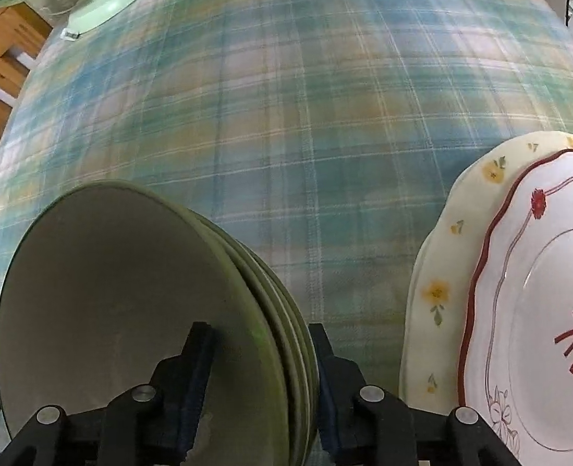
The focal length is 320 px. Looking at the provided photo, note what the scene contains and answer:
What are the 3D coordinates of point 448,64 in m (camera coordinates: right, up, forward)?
(0.121, 0.124, 0.190)

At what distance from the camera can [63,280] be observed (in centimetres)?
10.7

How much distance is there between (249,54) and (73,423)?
0.26m

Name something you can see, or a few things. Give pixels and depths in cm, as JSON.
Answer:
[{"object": "cream flowered plate", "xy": [447, 270], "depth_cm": 11.6}]

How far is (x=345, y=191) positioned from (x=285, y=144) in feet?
0.16

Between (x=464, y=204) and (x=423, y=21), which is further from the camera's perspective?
(x=423, y=21)

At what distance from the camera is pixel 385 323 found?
0.15 metres

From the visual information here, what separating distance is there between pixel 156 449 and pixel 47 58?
1.777ft

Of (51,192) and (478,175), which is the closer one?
(478,175)

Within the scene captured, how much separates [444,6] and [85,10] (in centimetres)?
46.6

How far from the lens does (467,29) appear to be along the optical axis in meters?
0.20

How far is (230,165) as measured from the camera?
0.20 meters

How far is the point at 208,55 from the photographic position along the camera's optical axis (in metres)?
0.24

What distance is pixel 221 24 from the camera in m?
0.25

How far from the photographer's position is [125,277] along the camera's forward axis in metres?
0.12

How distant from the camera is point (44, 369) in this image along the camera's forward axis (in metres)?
0.10

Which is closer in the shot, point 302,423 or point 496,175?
point 302,423

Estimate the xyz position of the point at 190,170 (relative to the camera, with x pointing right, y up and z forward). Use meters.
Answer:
(-0.063, 0.042, 0.204)
